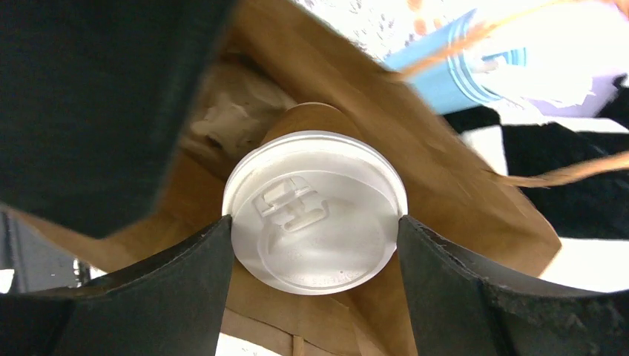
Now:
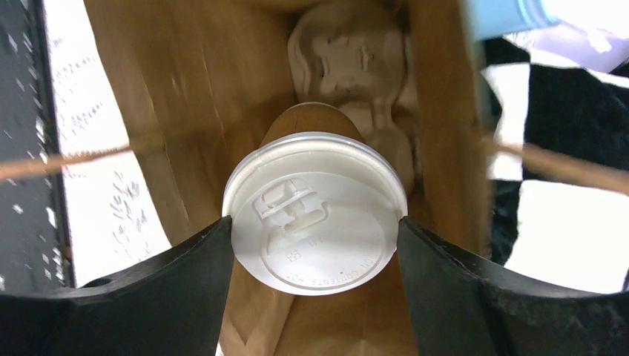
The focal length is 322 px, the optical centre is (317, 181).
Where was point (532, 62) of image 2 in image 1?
[503, 124]
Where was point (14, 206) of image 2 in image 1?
hidden
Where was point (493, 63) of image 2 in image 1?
[466, 129]
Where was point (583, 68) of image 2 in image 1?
[554, 122]
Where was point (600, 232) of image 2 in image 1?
[615, 284]
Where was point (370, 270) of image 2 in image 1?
moved
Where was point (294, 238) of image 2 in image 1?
moved
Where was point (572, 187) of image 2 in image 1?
[570, 239]
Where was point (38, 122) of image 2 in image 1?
[77, 261]
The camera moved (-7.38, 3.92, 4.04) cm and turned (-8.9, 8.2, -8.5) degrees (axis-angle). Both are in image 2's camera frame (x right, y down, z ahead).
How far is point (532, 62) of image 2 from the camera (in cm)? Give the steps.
Same point in image 1: (503, 124)
Lens distortion: small
Without the rotation = (503, 124) rotated by (8.9, -8.2, 8.5) degrees = (460, 101)
Disparity in x = 460 - 532 = -72 px
Pixels from centre = 460 - 317 = 143 px
Depth = (focal length × move right - pixels from centre × move ahead) / disparity = (322 × (-7.38) - 143 × 4.04) / (-72) = (-2376.36 - 577.72) / (-72) = -2954.08 / (-72) = 41.0 cm
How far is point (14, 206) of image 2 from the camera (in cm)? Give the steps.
Same point in image 1: hidden, so can't triangulate
Estimated depth ≈ 24.6 cm
